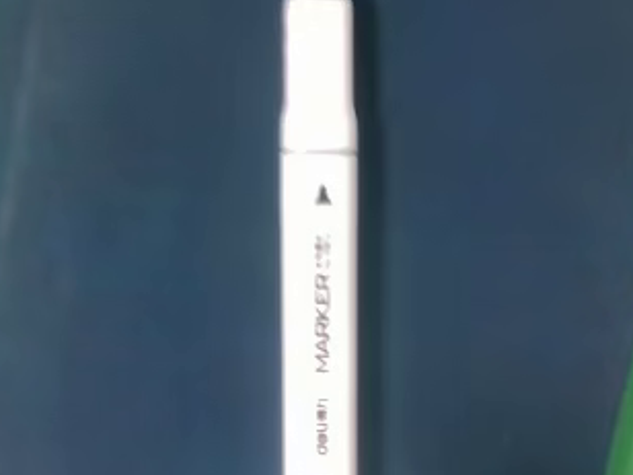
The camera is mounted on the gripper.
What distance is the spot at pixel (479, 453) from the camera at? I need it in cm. 29 cm
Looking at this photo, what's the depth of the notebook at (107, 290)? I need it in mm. 288 mm
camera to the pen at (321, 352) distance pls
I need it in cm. 27 cm
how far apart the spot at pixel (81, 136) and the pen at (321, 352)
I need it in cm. 7 cm
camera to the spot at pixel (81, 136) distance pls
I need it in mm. 284 mm
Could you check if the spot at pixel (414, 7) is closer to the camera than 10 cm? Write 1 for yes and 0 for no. 0
